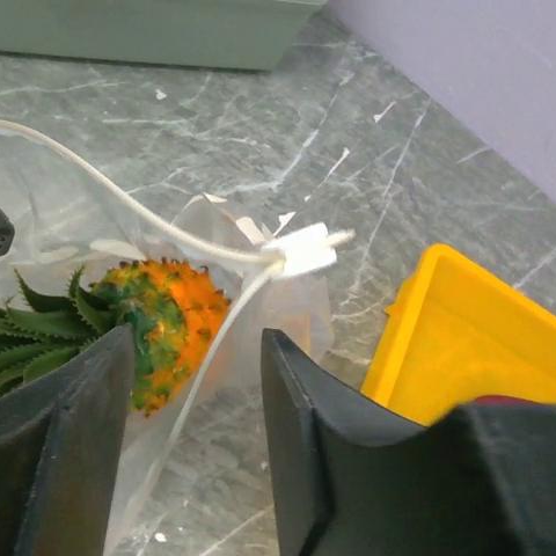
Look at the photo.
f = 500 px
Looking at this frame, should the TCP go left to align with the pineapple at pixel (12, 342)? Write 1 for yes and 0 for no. 1
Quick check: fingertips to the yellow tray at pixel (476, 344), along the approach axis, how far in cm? 18.6
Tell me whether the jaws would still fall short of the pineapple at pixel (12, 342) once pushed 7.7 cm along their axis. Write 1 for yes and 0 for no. 0
